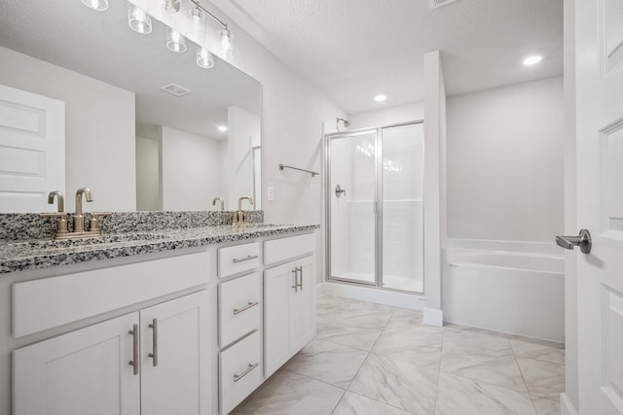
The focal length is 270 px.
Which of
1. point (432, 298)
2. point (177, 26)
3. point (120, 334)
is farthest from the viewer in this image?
point (432, 298)

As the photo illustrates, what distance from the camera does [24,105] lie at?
1037mm

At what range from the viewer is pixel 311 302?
1.78 m

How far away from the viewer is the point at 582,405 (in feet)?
2.16

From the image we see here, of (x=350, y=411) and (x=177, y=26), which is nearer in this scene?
(x=350, y=411)

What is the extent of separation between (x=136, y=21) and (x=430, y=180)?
226cm

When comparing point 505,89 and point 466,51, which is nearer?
point 466,51

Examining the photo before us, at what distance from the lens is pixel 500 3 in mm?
1795

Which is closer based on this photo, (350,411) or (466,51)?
(350,411)

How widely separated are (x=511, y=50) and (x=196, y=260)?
2.94 m

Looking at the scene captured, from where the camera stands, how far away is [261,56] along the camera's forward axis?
223cm

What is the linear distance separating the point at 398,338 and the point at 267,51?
255 cm

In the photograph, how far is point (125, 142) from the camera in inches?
52.5

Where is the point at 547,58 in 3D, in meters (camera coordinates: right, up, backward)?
(2.14, 1.35, -2.47)

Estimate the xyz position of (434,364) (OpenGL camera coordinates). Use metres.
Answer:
(0.77, -0.98, -1.70)

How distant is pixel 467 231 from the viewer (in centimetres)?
326

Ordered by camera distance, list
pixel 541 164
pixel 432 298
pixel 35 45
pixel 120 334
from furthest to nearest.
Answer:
pixel 541 164 → pixel 432 298 → pixel 35 45 → pixel 120 334

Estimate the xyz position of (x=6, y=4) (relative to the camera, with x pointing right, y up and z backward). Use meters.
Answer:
(-1.14, 0.76, -1.01)

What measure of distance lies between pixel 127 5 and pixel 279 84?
1.28 meters

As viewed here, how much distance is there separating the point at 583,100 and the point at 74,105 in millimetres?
1757

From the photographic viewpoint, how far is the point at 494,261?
2934mm

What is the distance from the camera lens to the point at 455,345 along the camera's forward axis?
1947mm

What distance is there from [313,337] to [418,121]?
2193 mm
